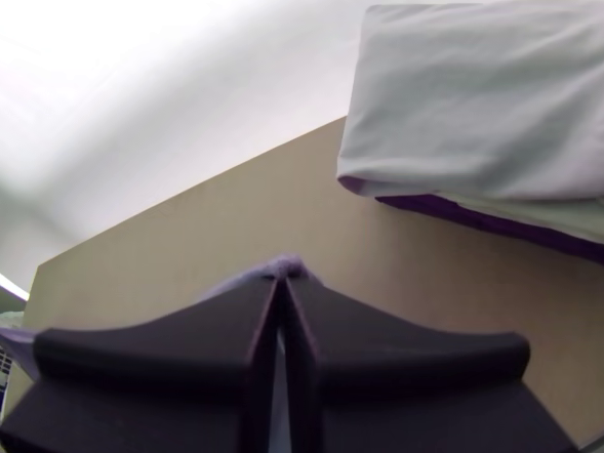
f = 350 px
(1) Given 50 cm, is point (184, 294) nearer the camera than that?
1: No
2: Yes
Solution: 2
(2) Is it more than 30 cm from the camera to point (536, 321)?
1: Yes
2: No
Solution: 2
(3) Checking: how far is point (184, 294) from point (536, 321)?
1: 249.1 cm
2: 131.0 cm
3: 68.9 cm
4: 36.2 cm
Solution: 4
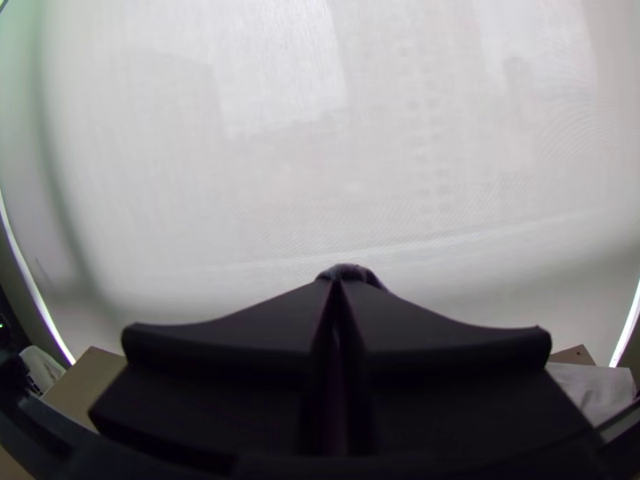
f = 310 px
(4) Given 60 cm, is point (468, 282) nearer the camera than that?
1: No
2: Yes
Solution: 2
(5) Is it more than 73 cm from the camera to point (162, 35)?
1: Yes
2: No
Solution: 2
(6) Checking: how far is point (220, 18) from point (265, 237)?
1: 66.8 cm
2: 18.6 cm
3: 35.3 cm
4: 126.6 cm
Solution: 3
